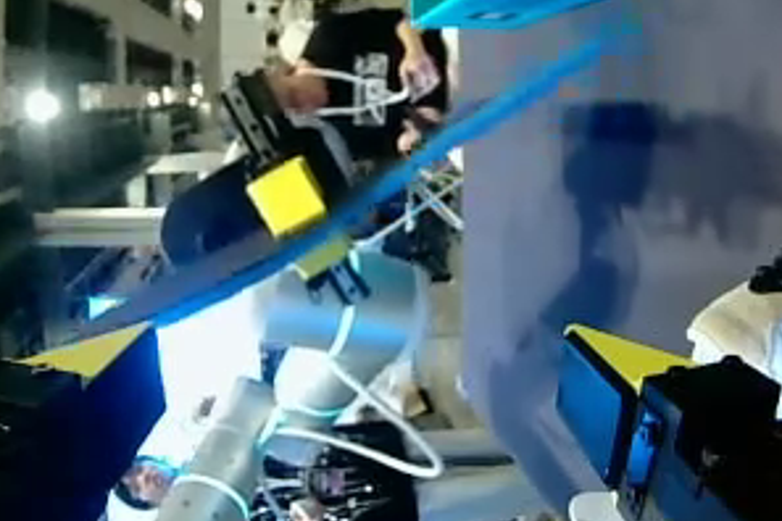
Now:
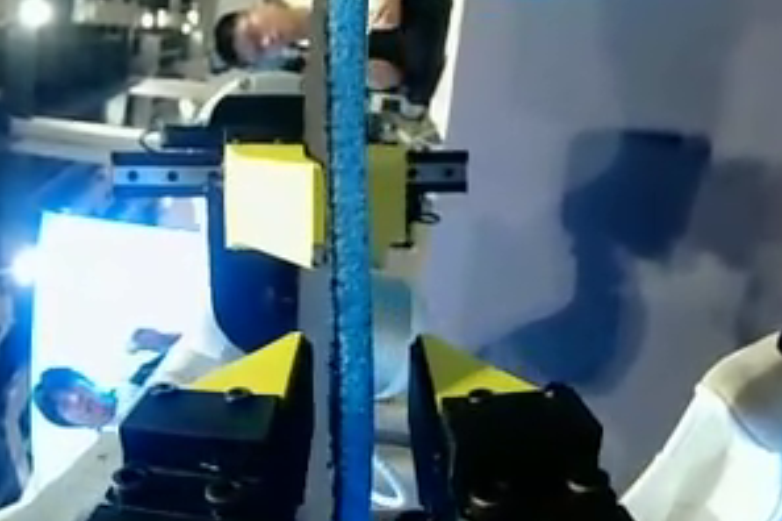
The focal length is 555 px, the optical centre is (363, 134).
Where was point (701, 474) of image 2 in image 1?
hidden
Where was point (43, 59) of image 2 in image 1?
[56, 151]
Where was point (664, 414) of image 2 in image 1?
hidden
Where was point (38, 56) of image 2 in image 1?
[51, 149]
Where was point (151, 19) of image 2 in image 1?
[157, 97]
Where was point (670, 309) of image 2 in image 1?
[676, 274]
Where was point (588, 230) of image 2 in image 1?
[598, 222]
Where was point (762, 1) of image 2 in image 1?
[703, 0]
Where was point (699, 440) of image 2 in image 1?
hidden
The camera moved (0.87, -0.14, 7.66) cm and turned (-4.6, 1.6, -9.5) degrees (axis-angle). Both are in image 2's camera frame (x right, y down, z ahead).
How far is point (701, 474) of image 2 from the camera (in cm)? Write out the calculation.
Match in image 1: hidden, so can't triangulate
Depth by eye ≈ 20.5 cm
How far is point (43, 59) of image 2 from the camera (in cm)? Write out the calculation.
Match in image 1: (56, 151)
Lens distortion: too large to triangulate
Depth by eye ≈ 673.0 cm
